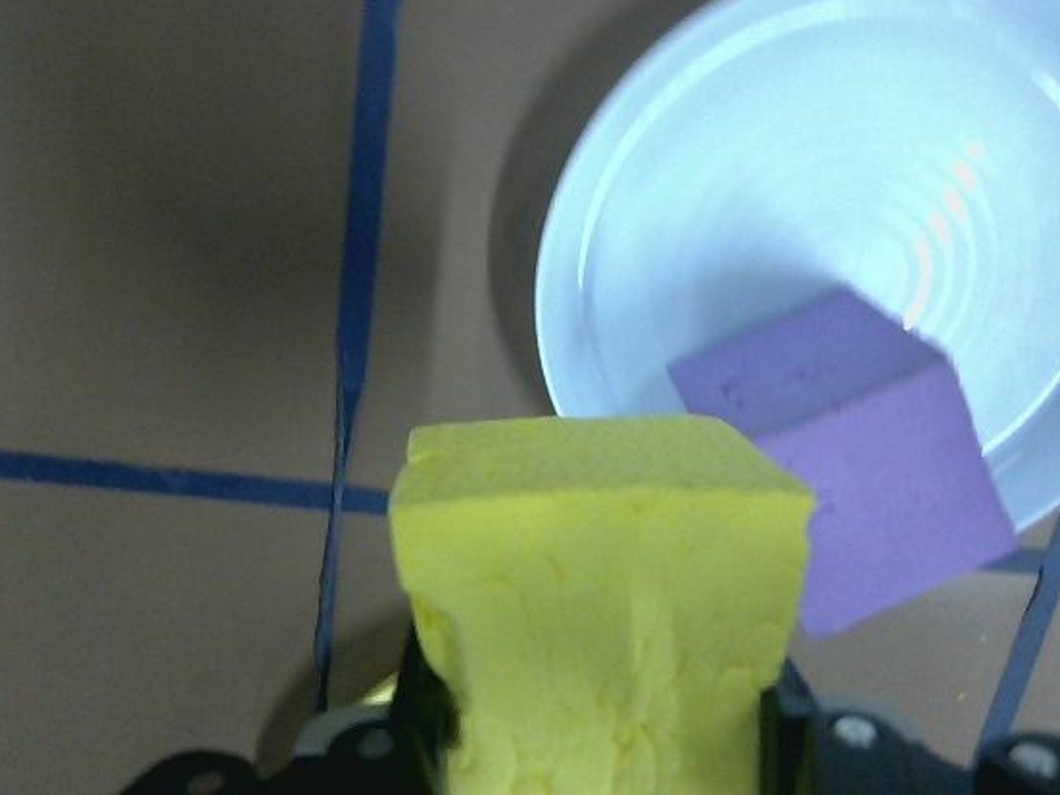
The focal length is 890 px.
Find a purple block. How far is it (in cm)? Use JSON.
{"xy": [851, 450], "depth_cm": 21.5}
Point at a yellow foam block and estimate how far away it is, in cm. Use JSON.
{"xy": [602, 603], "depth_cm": 12.5}
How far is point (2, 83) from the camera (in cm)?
24.0
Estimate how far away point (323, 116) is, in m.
0.246
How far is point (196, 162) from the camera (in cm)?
24.8
